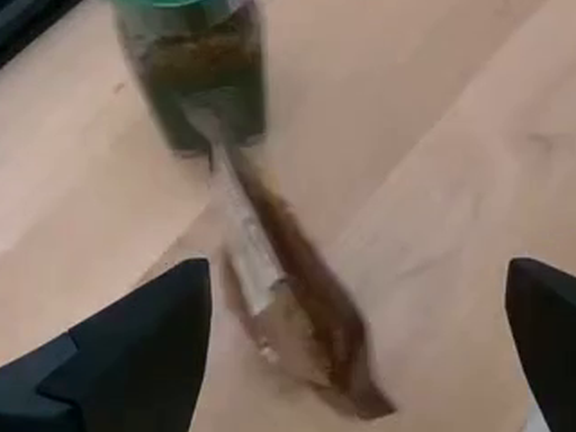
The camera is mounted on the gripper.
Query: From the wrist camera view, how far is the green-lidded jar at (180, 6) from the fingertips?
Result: That's about 3.4 in.
